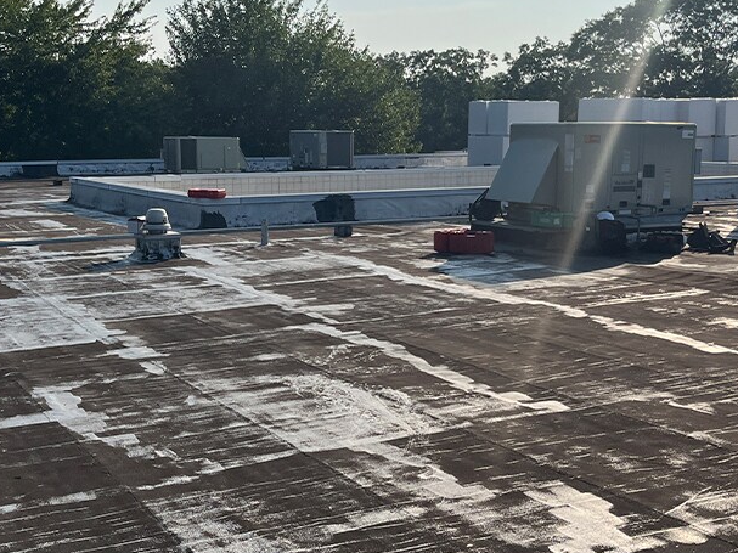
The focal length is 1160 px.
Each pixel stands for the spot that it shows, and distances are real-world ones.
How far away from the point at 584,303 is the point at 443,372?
5.46 meters

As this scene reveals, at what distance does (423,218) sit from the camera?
32.2 meters

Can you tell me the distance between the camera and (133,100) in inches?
2245

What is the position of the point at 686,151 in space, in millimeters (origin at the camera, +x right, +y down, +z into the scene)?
(7111, -2803, 25907)

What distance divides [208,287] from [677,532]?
1314 centimetres

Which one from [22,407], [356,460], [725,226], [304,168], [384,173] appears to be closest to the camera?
[356,460]

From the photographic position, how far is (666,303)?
18.9 meters

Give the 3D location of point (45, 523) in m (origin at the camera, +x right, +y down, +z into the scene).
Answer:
(-2.62, 2.00, 9.40)

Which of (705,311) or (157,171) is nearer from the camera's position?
(705,311)

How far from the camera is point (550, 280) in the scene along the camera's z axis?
70.3 feet

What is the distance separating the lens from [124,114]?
56.6m

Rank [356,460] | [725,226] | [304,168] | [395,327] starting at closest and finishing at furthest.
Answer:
[356,460], [395,327], [725,226], [304,168]

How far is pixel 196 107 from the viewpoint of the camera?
2286 inches

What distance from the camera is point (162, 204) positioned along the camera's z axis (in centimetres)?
3061

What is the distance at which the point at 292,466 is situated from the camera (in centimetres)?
1075

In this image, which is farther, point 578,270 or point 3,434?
point 578,270

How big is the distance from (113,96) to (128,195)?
2539 centimetres

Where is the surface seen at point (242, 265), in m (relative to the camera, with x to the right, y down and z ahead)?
(-2.55, -0.22, 23.44)

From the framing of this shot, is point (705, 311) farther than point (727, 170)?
No

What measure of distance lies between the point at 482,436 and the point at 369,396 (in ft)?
6.61

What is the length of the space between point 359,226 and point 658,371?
16.8 meters

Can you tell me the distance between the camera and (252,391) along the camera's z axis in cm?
1352

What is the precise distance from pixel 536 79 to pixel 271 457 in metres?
68.7
